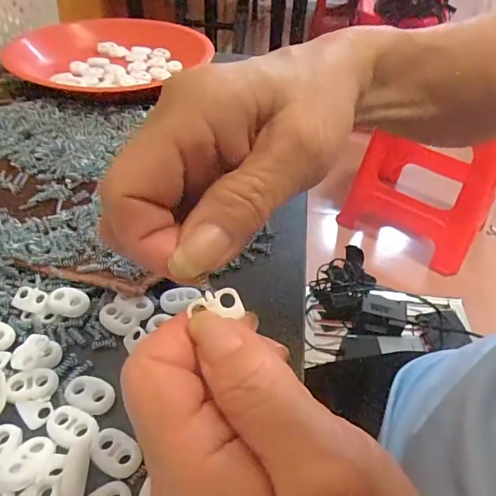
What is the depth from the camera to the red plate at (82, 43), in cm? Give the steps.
Edges: (0, 55), (214, 55)
Actual span across the line of sight ≈ 21.9 cm
Span in the image = 214 − 0 = 214 px
Focal length ≈ 420 px
Distance from the camera = focal length × actual span / span in the image = 420 × 21.9 / 214 = 43.0 cm
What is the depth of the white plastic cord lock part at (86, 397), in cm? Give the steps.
Edges: (68, 384), (113, 404)
Actual span across the line of sight ≈ 2.2 cm
Span in the image = √((113 − 68)² + (404 − 384)²) = 49 px
Distance from the camera = focal length × actual span / span in the image = 420 × 2.2 / 49 = 18.9 cm
